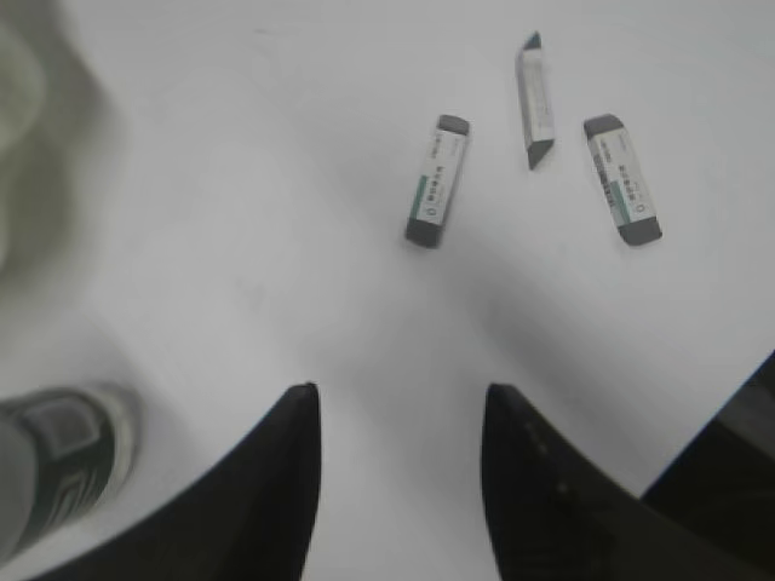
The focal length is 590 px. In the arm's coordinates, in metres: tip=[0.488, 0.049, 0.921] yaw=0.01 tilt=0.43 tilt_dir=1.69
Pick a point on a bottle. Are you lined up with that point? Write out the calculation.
Bottle: at (68, 438)
Where the gripper would land: (411, 365)
Gap right in the picture ≈ -0.123 m
Gap up in the picture ≈ -0.022 m
Picture right, in the arm's axes = (cos(yaw), sin(yaw)) = (cos(0.01), sin(0.01)) = (1.000, 0.010)
Picture up, in the arm's axes = (-sin(yaw), cos(yaw)) = (-0.010, 1.000)
Move = gap right · picture right + gap up · picture up = -0.123 · (1.000, 0.010) + (-0.022) · (-0.010, 1.000) = (-0.123, -0.023) m
Goal = tip + move = (0.488, 0.049) + (-0.123, -0.023) = (0.365, 0.026) m
Length of the move = √((-0.123)² + (-0.023)²) = 0.125 m
Lined up (within 0.02 m)? 0.125 ≥ 0.02, so no
